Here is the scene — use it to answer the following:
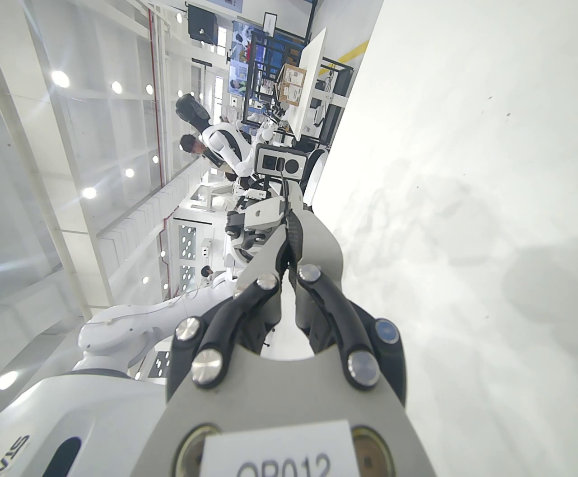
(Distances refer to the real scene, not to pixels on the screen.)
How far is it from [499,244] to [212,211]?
5.801m

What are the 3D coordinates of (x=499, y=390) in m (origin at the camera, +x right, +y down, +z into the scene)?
(0.145, 0.114, 0.141)

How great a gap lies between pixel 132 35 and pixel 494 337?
20.644 feet

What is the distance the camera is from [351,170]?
40.8 cm

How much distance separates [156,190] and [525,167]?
251.96 inches

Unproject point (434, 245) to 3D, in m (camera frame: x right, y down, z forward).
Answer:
(0.146, 0.018, 0.208)

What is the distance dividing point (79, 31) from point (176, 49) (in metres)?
1.903

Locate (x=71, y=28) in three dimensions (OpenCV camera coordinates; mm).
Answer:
(-3294, -2986, 2948)

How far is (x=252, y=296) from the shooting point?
0.081 metres

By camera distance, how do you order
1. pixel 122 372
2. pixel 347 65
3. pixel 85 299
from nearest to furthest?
pixel 122 372, pixel 347 65, pixel 85 299

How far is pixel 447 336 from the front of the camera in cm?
18.0

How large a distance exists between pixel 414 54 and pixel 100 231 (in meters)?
5.443

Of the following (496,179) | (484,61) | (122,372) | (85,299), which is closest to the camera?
(496,179)

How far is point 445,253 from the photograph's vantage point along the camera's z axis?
196 millimetres

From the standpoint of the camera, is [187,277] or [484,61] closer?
[484,61]

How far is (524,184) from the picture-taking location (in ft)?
0.484

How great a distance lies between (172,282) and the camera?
5.539 metres

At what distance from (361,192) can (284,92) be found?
152.2 cm

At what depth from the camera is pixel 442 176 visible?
21.3 cm

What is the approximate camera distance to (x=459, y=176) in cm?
19.5

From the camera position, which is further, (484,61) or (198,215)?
(198,215)

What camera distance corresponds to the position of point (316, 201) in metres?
0.585
